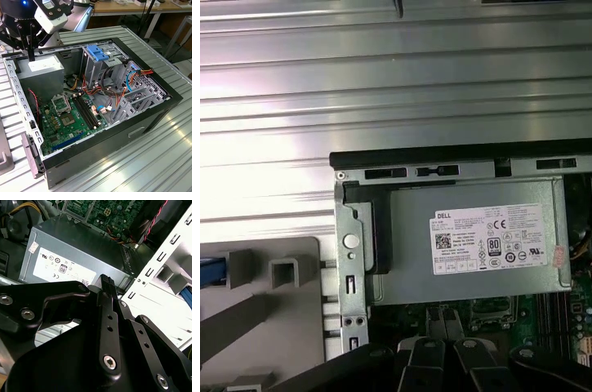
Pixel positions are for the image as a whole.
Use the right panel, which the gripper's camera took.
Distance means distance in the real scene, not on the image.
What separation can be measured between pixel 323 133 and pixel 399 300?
0.787ft

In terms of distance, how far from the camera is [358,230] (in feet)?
0.666

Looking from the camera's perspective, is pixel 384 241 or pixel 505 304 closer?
pixel 384 241

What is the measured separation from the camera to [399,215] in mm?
216

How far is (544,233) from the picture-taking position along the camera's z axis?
0.211 metres

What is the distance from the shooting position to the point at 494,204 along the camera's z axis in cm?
21.4

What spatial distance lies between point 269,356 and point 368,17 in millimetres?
410

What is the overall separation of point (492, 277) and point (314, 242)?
22.5cm

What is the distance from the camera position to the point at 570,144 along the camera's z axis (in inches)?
8.02

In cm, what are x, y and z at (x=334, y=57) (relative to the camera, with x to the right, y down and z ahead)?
(-7.2, -16.5, 39.0)

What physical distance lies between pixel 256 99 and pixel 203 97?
2.42 inches

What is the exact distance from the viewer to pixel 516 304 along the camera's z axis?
33.7 centimetres

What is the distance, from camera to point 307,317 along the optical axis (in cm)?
36.8

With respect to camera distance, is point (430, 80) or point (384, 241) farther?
point (430, 80)

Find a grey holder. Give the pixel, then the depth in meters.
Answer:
[264, 327], 0.369 meters

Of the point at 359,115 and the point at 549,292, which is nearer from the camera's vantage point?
the point at 549,292

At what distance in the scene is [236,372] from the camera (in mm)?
367

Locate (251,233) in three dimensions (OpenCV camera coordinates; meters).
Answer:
(-0.166, 0.043, 0.383)
